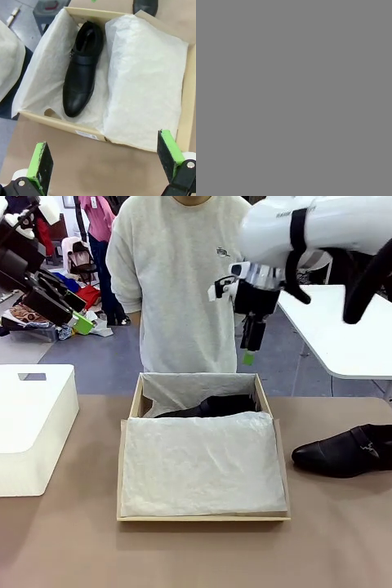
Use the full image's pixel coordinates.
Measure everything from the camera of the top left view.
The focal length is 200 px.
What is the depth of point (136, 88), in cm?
45.8
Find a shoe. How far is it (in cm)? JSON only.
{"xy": [81, 69], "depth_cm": 52.3}
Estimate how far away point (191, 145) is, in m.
0.476
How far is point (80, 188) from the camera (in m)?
0.462
